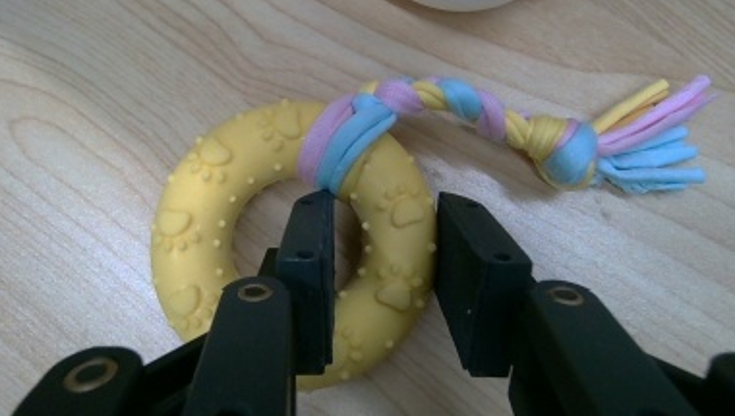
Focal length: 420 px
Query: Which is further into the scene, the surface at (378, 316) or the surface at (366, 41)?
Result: The surface at (366, 41) lies farther out.
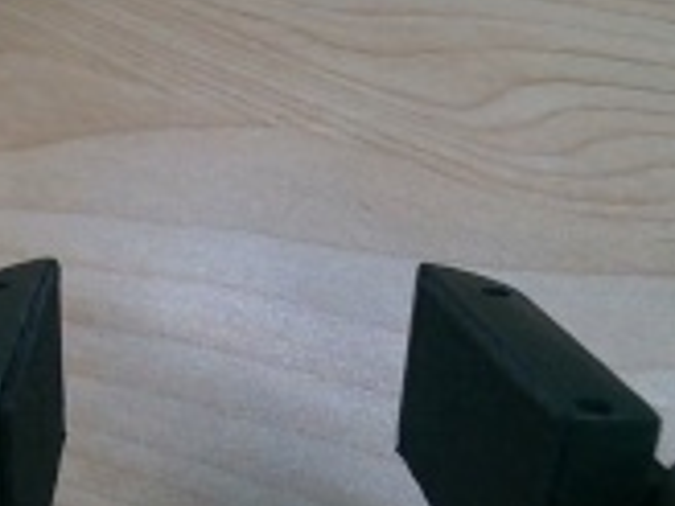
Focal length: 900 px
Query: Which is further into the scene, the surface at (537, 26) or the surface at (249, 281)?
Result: The surface at (537, 26) lies farther out.
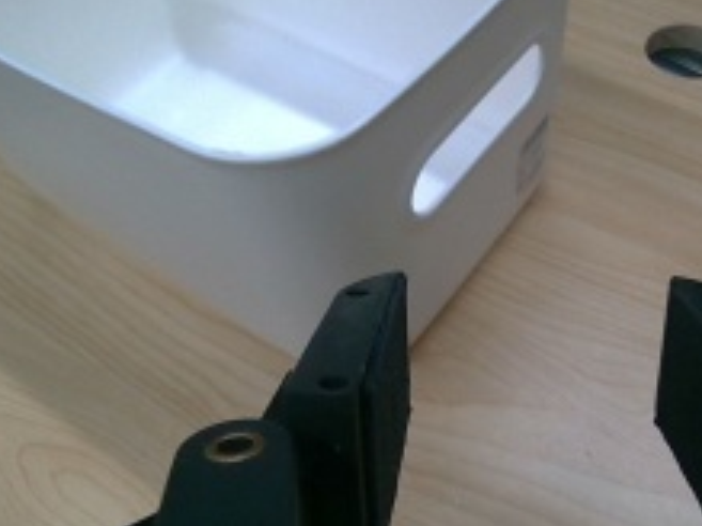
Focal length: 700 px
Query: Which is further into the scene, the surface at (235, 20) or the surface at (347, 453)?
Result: The surface at (235, 20) lies farther out.
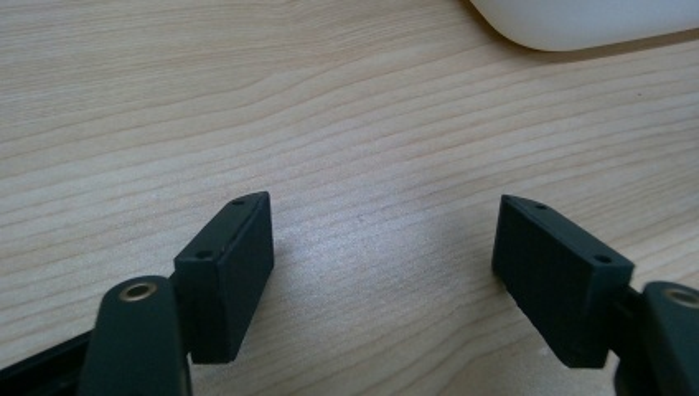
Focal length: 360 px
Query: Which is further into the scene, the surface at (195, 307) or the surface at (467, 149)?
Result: The surface at (467, 149) lies farther out.
